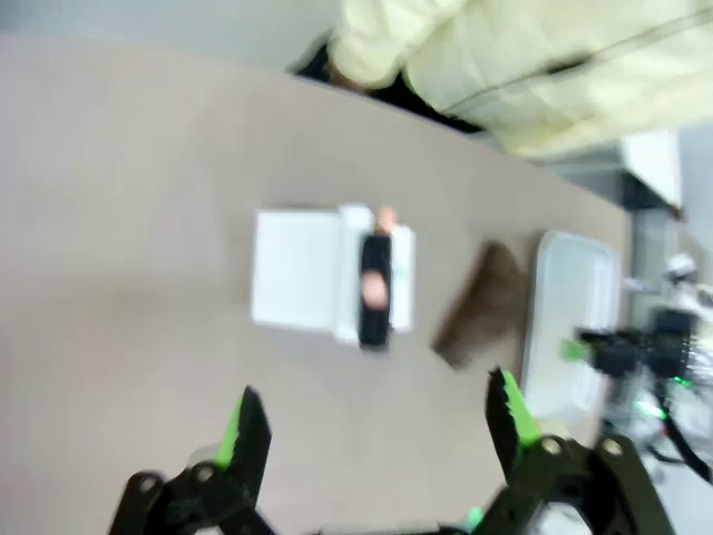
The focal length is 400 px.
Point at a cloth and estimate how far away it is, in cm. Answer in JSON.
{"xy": [480, 307], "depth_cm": 52.1}
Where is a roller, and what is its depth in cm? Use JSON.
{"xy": [374, 279], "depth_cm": 25.7}
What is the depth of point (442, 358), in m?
0.506
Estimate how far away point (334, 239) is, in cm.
33.3
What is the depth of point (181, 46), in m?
1.006
